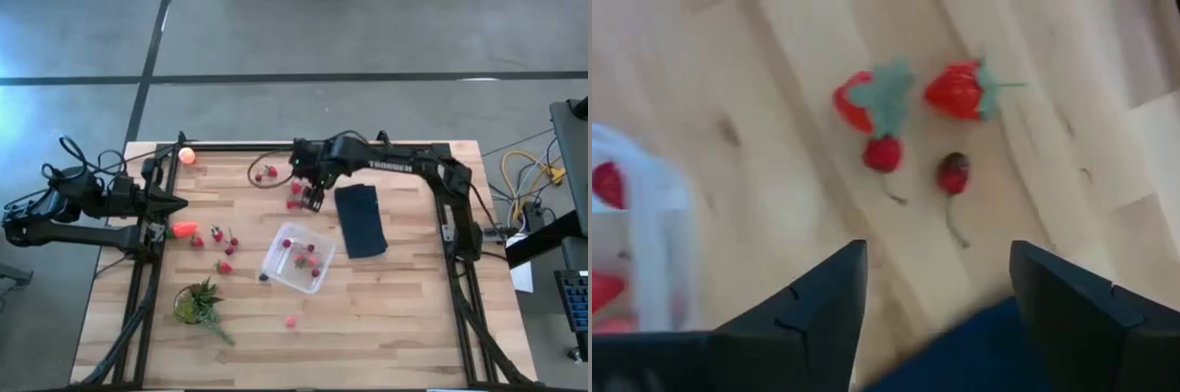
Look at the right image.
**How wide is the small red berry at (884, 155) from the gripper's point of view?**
2.1 centimeters

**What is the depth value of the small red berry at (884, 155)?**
19.6 centimeters

